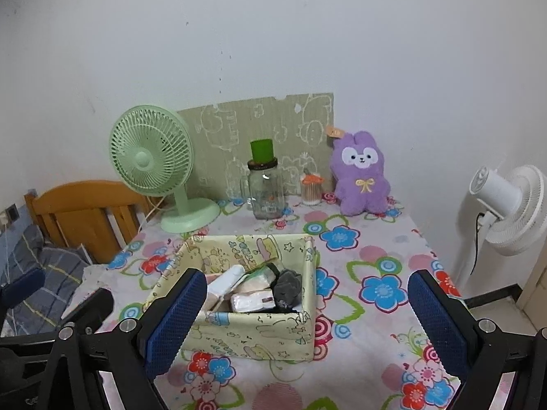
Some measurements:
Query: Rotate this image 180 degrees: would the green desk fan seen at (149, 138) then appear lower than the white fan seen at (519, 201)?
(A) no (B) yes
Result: (B)
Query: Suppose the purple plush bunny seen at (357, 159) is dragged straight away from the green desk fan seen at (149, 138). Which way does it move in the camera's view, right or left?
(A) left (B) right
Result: (B)
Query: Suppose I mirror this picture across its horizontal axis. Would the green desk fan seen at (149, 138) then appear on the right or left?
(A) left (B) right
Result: (A)
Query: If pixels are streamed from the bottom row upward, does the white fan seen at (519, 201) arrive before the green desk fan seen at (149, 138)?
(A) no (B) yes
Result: (B)
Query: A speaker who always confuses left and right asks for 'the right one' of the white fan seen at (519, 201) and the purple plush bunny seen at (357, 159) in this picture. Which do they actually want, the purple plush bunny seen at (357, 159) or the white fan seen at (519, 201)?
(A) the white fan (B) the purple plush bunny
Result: (B)
